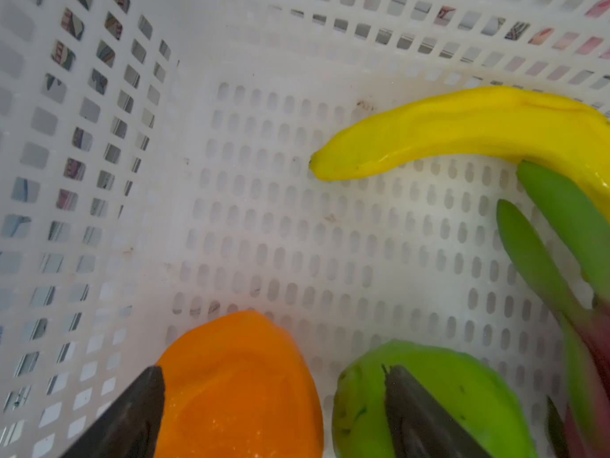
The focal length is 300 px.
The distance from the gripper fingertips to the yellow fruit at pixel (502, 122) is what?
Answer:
139 millimeters
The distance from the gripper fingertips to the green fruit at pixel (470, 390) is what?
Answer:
61 millimeters
